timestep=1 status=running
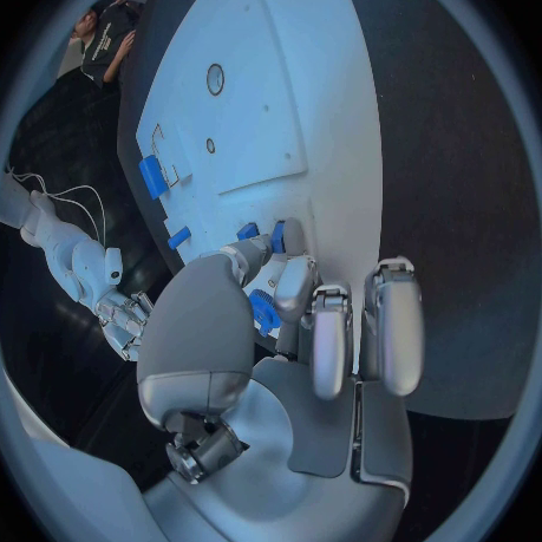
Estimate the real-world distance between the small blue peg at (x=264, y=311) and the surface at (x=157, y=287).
1.211 m
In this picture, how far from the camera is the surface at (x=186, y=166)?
0.166 m
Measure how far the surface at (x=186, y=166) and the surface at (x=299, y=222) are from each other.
0.155 m
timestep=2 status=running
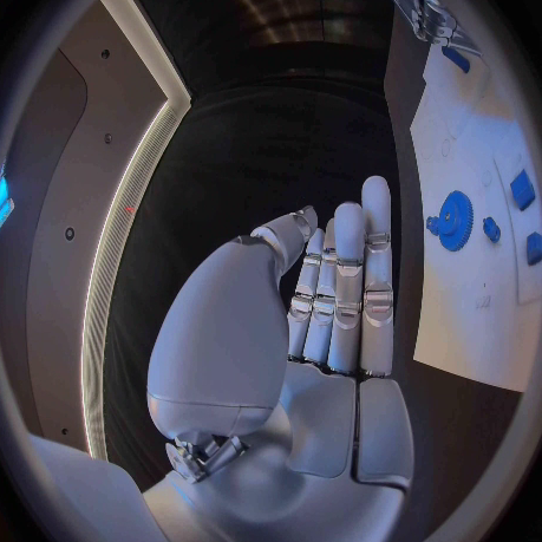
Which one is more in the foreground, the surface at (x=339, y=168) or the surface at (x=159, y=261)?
the surface at (x=339, y=168)
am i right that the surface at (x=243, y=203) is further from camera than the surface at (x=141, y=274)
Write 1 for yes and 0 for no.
0
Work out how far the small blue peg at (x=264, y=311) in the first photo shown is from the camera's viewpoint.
0.219 m
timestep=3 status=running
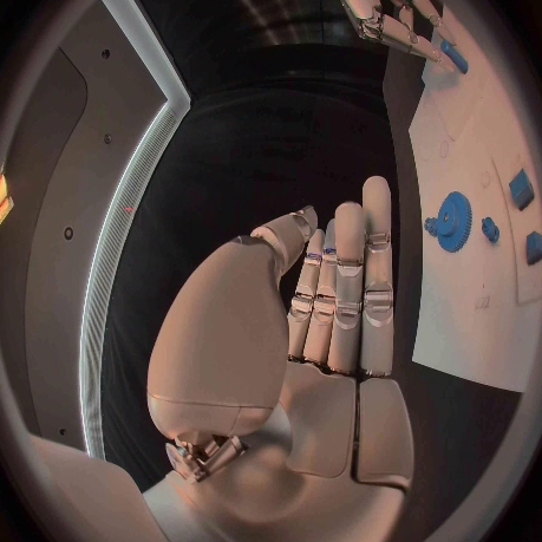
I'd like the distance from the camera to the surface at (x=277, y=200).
0.626 m
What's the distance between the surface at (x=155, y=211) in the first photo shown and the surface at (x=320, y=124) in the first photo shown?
0.438 m
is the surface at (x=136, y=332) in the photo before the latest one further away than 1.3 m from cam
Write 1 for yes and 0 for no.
0
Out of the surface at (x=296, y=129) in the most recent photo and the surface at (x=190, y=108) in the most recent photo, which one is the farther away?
the surface at (x=190, y=108) in the most recent photo
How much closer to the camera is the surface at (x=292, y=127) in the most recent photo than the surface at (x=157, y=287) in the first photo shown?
0.367 m
